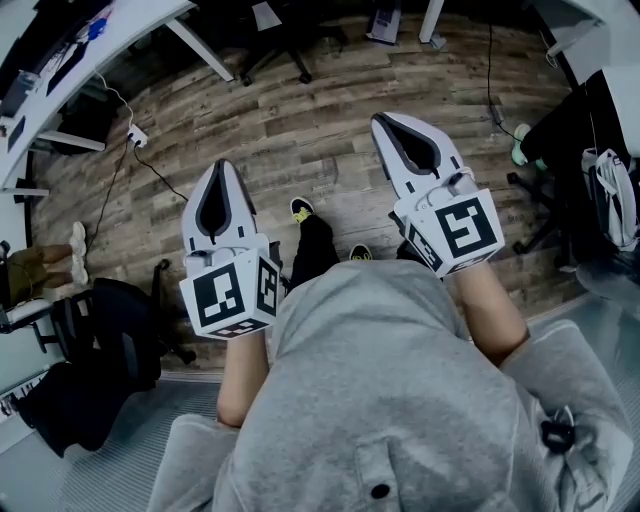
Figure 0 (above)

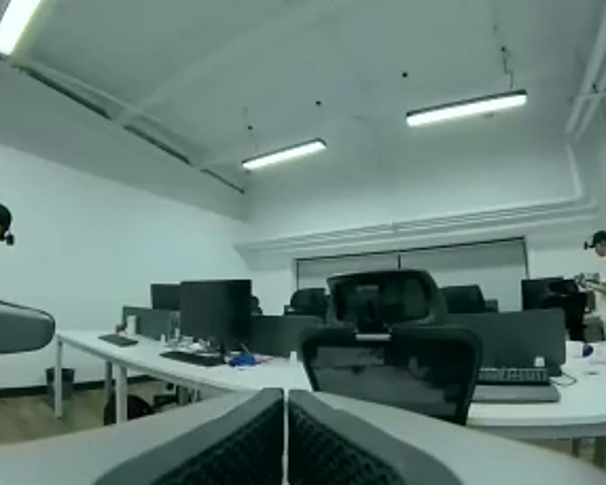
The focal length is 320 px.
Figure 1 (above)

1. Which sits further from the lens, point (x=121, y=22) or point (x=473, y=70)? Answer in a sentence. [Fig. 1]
Point (x=473, y=70), it's more distant.
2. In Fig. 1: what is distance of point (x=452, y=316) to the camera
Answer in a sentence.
Point (x=452, y=316) sits about 1.46 m away.
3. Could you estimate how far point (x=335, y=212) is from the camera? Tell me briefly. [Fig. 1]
5.02 m, roughly.
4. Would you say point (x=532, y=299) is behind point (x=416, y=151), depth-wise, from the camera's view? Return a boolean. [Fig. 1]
false
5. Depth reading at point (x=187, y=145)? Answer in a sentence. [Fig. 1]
It's about 4.73 m away.
